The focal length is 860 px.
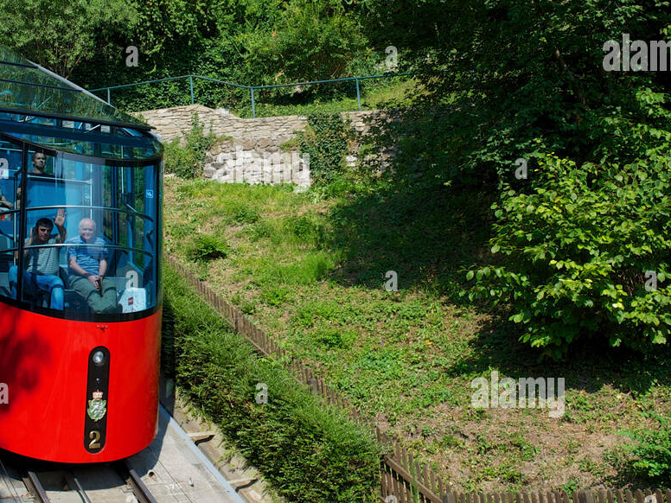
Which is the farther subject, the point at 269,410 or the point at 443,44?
the point at 443,44

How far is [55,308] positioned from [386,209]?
10264 millimetres

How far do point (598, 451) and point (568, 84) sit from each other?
5.97 m

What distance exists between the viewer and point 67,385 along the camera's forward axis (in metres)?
8.29

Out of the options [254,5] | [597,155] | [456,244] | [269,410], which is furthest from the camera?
[254,5]

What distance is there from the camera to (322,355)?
12.7 meters

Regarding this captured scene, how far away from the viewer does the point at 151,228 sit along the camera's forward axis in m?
9.17

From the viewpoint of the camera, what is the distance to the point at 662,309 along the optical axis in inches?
423

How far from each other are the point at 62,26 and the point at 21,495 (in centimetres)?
1461

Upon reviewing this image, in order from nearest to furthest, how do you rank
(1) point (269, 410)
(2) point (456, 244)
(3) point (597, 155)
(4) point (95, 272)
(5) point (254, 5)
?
(4) point (95, 272)
(1) point (269, 410)
(3) point (597, 155)
(2) point (456, 244)
(5) point (254, 5)

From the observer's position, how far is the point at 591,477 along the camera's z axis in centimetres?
977

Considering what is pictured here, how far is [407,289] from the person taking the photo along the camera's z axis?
14536 mm

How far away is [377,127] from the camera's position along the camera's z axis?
16.8m

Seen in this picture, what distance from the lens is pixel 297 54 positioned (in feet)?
79.1

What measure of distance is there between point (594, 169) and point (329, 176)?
9204 mm

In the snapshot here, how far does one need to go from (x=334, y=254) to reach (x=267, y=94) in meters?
9.53

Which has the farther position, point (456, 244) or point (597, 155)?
point (456, 244)

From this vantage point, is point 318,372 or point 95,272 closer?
point 95,272

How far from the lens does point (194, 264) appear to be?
1583 cm

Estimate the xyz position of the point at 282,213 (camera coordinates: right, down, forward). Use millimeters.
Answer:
(-1129, -815, 18076)

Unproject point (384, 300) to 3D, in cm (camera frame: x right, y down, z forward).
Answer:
(78, 79, 1416)

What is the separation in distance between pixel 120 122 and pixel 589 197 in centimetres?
581

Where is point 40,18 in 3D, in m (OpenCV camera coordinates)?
(-7.27, -5.74, 20.39)
